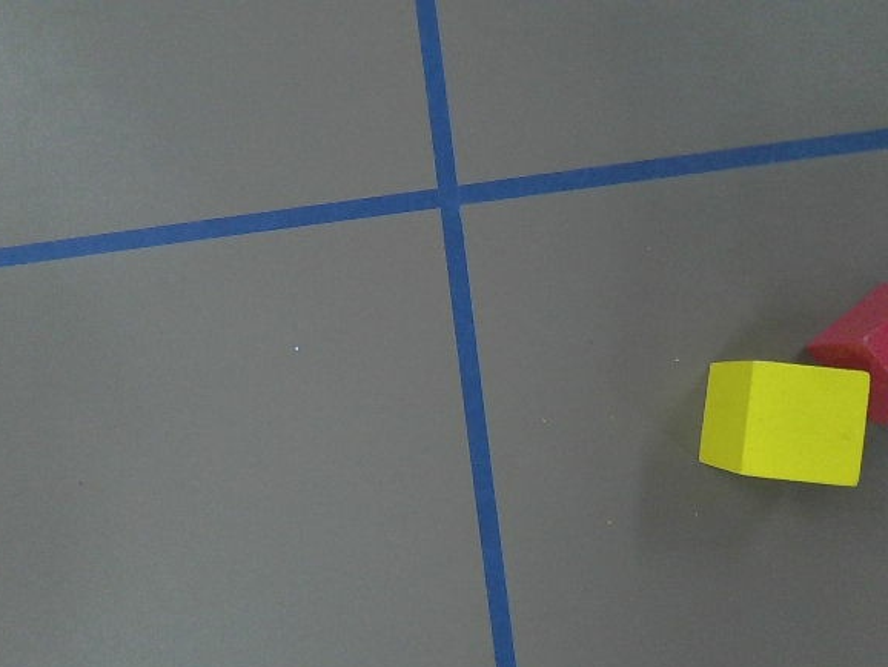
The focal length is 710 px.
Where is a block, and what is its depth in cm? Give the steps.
Location: (781, 421)
Edges: (778, 479), (790, 364)
Size in the image = √((790 - 778)² + (479 - 364)²) = 116 px
Physical size ≈ 4.9 cm
Depth = focal length × physical size / size in the image = 710 × 4.9 / 116 = 30.0 cm
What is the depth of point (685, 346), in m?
0.355
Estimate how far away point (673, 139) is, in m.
0.357
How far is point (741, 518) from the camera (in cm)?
35.3
